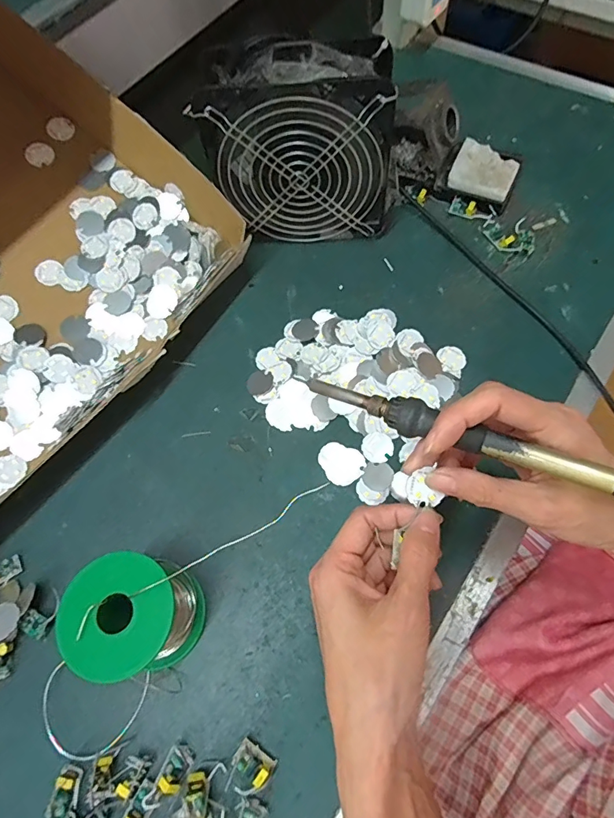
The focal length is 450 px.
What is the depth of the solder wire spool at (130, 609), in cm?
29.5
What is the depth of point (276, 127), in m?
0.360
